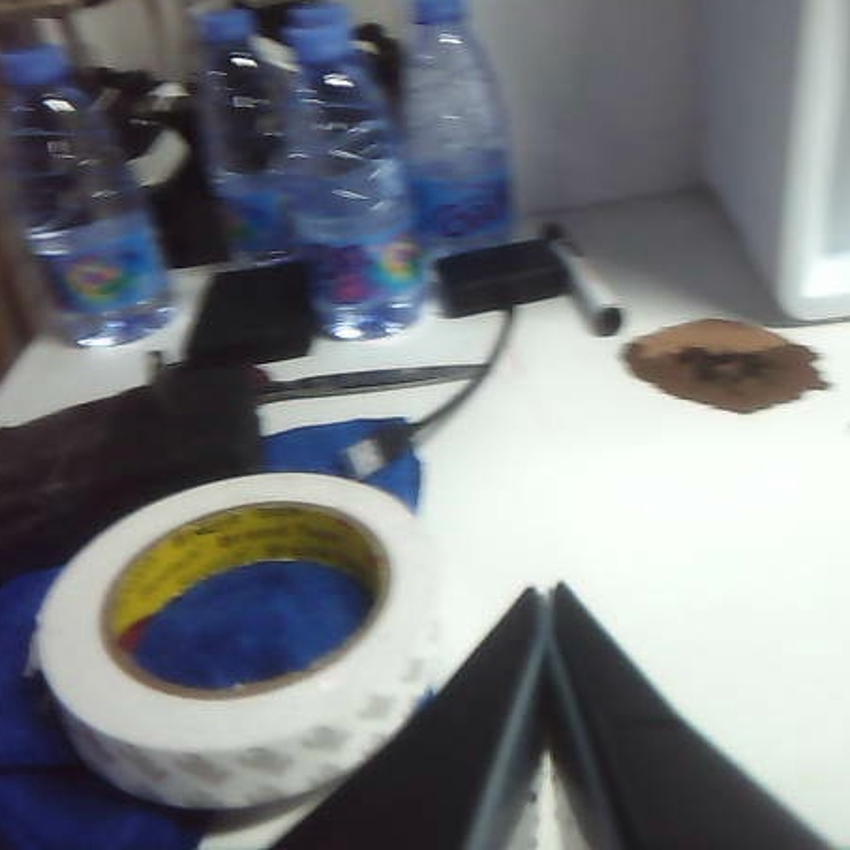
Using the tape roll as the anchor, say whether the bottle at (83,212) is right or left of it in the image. left
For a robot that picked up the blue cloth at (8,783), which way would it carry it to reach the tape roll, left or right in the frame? right
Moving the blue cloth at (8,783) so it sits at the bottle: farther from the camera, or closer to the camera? farther
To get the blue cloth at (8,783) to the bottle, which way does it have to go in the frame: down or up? up
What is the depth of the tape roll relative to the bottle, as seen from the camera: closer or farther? closer
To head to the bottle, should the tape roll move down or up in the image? up
